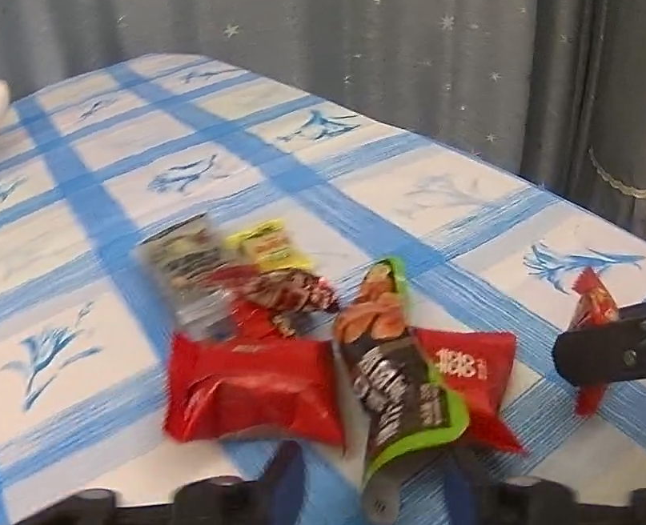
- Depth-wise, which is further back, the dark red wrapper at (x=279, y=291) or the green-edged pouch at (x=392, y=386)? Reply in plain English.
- The dark red wrapper is further.
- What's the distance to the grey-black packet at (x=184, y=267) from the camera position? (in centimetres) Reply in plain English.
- The camera is 27.7 cm from the grey-black packet at (x=184, y=267).
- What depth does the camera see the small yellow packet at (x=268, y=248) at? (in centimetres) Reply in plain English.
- Close to 30.2 cm.
